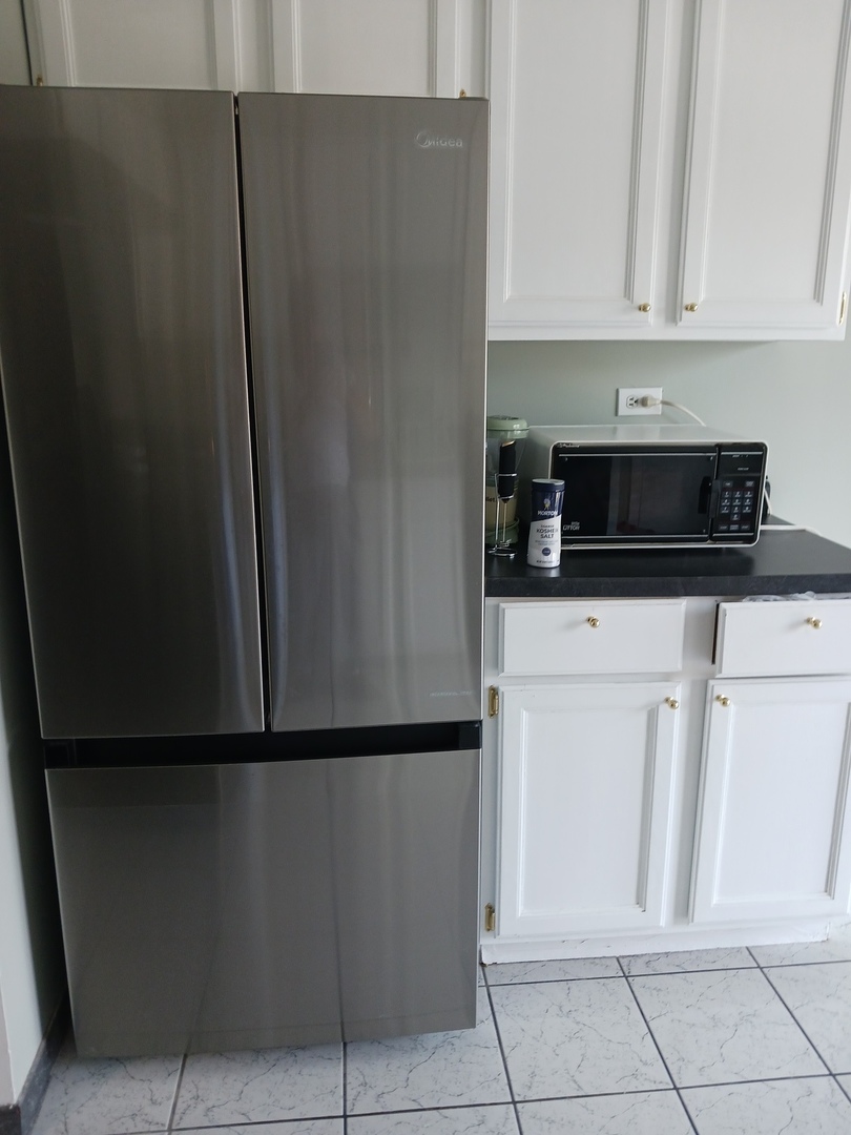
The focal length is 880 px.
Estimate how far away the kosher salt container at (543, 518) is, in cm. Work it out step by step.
Opposite edges: (548, 478), (542, 569)
Physical span ≈ 19.0 cm
Span in the image = √((548 − 542)² + (569 − 478)²) = 91 px
Distance from the camera = focal length × physical span ÷ span in the image = 880 × 19.0 ÷ 91 = 183.7 cm
